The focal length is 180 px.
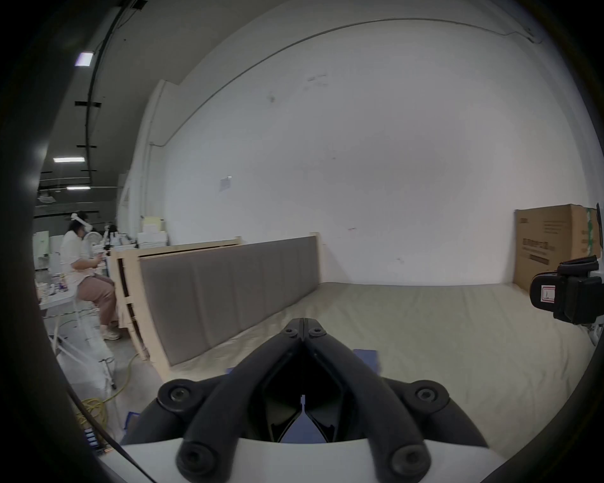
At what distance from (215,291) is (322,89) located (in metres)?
1.73

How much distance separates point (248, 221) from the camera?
172.1cm

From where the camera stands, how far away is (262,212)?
5.321ft

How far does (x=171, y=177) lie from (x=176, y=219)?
915 millimetres

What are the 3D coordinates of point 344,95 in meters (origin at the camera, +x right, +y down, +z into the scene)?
(0.348, -1.200, 1.130)

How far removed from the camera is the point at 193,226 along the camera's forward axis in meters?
2.32

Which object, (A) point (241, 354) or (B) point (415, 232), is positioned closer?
(A) point (241, 354)

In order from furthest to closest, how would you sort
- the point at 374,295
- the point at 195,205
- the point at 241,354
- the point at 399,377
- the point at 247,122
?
the point at 195,205 > the point at 247,122 > the point at 374,295 > the point at 241,354 > the point at 399,377

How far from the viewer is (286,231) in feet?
4.95

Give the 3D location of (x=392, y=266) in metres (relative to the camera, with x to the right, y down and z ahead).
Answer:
(0.609, 0.166, 1.114)

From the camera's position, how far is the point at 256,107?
5.240ft

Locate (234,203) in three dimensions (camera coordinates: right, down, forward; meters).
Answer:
(-0.718, -0.408, 1.809)

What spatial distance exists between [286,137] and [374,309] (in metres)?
1.50

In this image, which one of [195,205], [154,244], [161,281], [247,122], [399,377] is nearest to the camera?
[399,377]

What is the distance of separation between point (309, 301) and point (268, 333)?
376 mm

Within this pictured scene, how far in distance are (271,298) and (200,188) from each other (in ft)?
6.92

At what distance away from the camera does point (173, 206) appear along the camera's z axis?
2.73 metres

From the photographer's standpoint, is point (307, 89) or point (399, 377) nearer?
point (399, 377)

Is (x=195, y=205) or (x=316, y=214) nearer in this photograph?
(x=316, y=214)

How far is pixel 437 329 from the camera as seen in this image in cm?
50.2

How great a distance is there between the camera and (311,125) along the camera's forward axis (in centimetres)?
130.6

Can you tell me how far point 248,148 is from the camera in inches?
65.75

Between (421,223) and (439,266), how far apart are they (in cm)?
30.9
